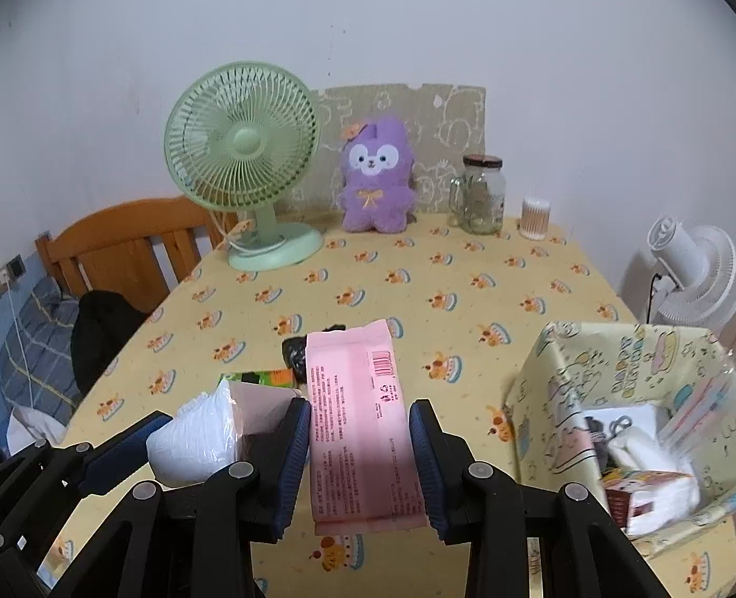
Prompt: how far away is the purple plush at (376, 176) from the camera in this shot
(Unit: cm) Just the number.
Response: 54

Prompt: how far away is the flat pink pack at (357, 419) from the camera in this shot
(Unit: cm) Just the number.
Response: 11

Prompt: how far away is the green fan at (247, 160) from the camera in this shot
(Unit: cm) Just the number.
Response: 37

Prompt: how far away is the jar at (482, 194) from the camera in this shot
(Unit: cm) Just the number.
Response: 52

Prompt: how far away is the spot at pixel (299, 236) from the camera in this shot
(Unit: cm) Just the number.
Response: 55

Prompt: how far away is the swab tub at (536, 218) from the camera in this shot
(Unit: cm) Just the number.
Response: 52

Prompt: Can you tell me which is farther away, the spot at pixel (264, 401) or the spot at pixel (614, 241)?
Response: spot at pixel (614, 241)

